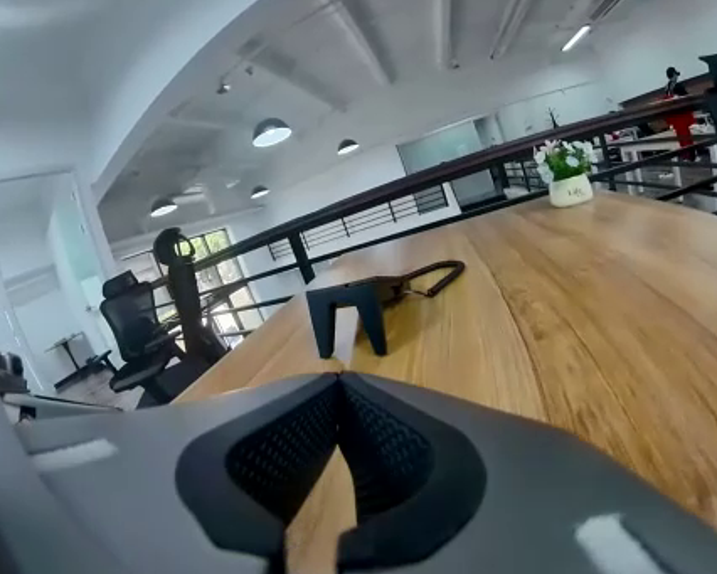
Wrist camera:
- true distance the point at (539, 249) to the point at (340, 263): 0.64 m.
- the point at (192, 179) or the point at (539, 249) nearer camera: The point at (539, 249).
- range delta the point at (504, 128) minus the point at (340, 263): 3.70 m.
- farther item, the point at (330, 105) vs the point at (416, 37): The point at (330, 105).
